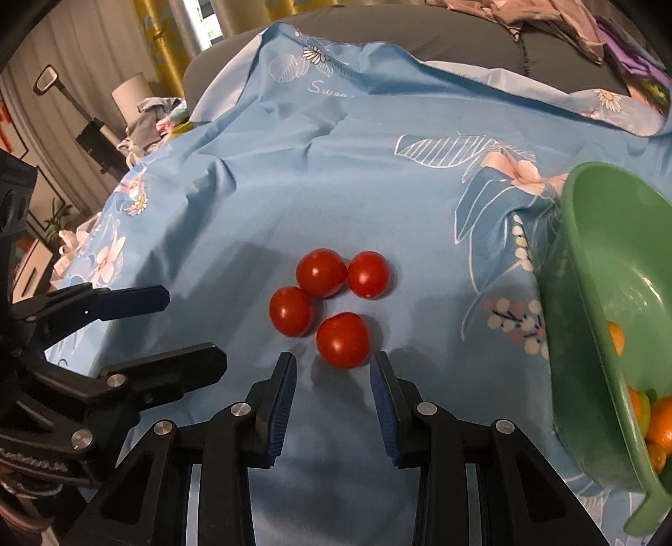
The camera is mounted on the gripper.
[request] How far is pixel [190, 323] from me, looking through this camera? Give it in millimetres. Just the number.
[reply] 175
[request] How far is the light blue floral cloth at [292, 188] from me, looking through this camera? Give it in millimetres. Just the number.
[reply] 246
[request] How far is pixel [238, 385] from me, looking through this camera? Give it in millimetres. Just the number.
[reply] 140
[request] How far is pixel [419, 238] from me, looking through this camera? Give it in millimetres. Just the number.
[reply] 183
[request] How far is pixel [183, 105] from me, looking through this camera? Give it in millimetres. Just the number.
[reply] 530
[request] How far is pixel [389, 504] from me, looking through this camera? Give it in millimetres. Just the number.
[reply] 79
